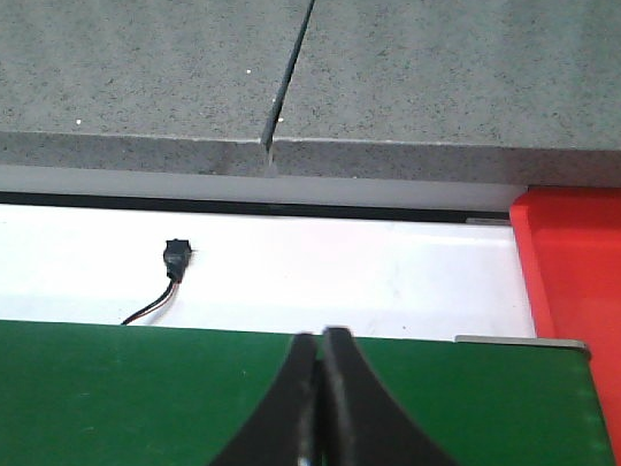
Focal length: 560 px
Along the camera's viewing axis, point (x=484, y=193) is 50 cm out.
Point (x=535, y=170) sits 46 cm from the camera.
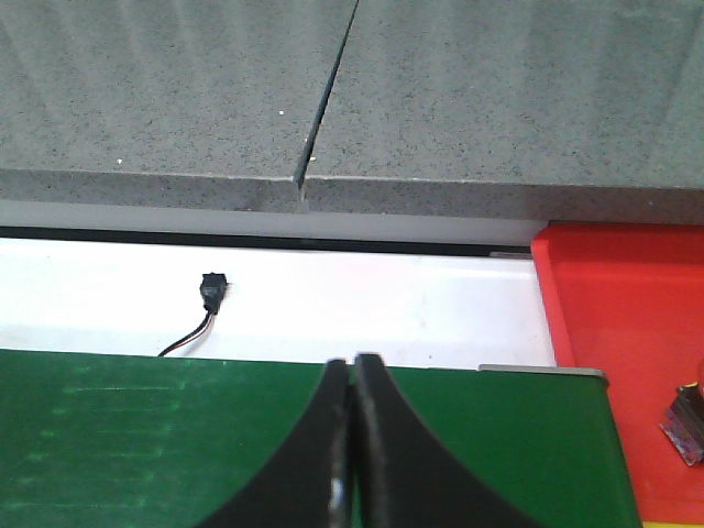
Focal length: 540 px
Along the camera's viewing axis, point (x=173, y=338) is 47 cm out.
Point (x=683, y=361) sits 43 cm from the camera.
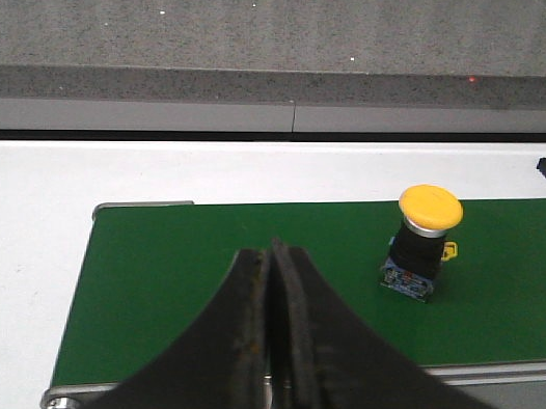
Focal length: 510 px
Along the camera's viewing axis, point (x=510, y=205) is 44 cm out.
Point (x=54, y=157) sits 57 cm from the camera.
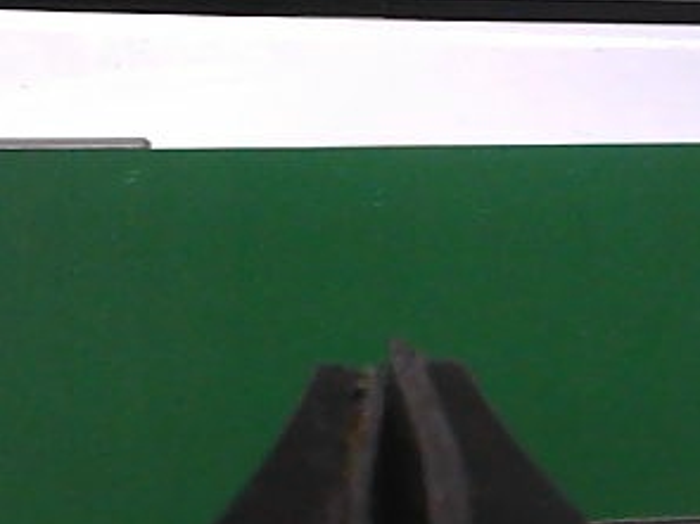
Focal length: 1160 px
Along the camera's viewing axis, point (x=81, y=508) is 29 cm out.
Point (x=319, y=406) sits 11 cm from the camera.
